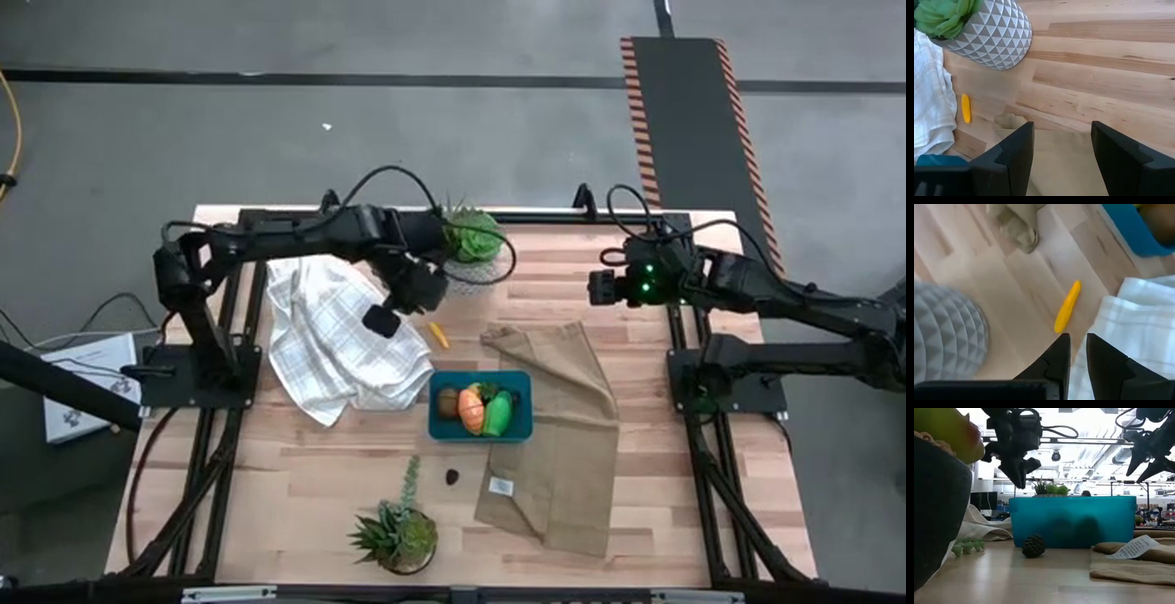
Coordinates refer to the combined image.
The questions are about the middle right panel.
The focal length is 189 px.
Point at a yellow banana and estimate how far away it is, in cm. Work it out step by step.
Location: (1067, 306)
Edges: (1057, 332), (1078, 280)
Apparent size = √((1078 - 1057)² + (332 - 280)²) = 56 px
Actual size ≈ 6.6 cm
Depth = focal length · actual size / apparent size = 189 · 6.6 / 56 = 22.3 cm
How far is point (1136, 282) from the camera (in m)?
0.196
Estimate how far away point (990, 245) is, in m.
0.238
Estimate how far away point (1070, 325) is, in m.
0.233
